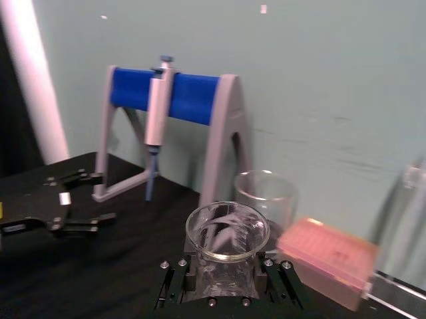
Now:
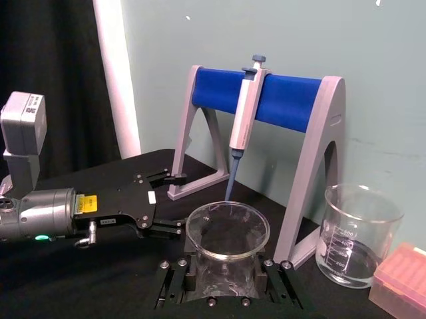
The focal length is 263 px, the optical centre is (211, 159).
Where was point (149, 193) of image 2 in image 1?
[61, 194]
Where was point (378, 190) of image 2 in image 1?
[279, 173]
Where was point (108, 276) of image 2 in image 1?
[23, 286]
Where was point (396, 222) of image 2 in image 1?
[289, 198]
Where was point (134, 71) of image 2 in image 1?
[53, 71]
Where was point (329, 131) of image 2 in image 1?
[230, 123]
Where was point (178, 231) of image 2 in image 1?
[94, 228]
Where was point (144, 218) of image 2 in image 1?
[56, 219]
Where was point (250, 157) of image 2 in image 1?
[173, 153]
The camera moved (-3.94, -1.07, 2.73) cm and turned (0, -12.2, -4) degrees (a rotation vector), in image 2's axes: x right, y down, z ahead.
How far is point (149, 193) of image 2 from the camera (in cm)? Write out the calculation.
Match in image 1: (61, 194)
Lens distortion: small
With the camera's turn undone = (61, 194) rotated by (0, 12.2, 4) degrees = (126, 183)
Disparity in x = 126 - 149 = -23 px
Pixels from centre = 126 - 211 = -85 px
Depth = (focal length × move right - pixels from centre × move ahead) / disparity = (263 × (-3.94) - (-85) × 2.73) / (-23) = (-1036.22 - (-232.05)) / (-23) = -804.17 / (-23) = 35.0 cm
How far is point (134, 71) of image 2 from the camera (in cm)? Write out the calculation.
Match in image 1: (53, 71)
Lens distortion: small
With the camera's turn undone = (53, 71) rotated by (0, 12.2, 4) degrees = (127, 71)
Disparity in x = 127 - 134 = -7 px, too small to triangulate
Estimated depth ≈ 95.1 cm
